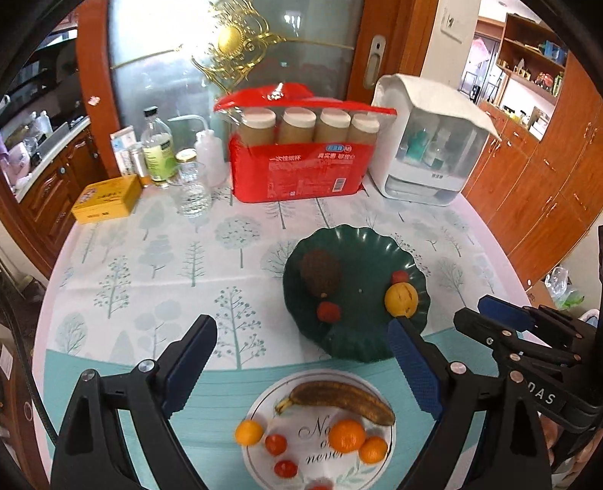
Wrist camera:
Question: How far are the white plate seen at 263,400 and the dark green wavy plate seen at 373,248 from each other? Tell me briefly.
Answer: Roughly 30.9 centimeters in a straight line.

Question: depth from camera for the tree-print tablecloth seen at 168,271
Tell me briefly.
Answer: The depth is 34.8 centimeters.

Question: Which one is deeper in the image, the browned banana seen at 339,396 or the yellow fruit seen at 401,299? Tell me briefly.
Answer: The yellow fruit, it's more distant.

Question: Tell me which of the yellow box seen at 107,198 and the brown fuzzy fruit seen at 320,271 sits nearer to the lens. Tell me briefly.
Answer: The brown fuzzy fruit is closest.

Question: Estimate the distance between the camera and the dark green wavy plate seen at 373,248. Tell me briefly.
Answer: Roughly 41.0 centimeters.

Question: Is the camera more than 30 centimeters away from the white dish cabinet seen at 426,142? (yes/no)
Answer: Yes

